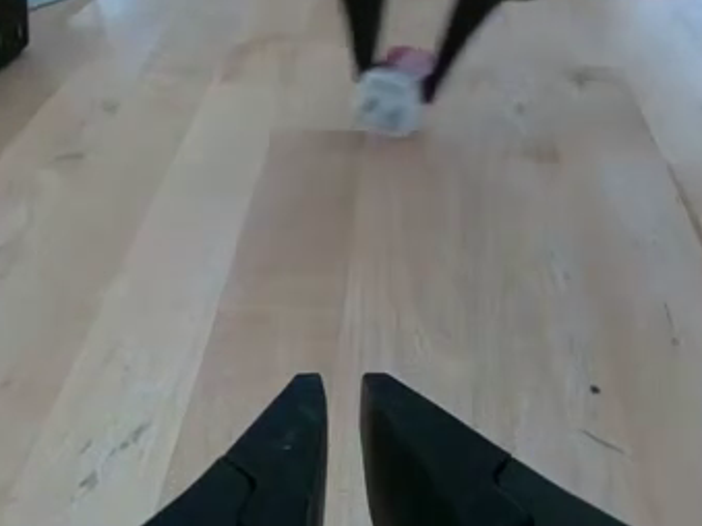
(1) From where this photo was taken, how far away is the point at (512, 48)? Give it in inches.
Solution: Its depth is about 16.5 in.
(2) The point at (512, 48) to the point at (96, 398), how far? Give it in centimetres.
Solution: It comes to 32.2 cm.
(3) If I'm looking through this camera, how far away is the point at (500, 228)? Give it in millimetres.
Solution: Approximately 292 mm.
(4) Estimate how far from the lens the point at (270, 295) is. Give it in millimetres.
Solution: Approximately 259 mm.
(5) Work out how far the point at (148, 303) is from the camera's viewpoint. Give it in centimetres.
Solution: Close to 25.5 cm.
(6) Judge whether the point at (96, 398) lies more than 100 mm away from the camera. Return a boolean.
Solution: true
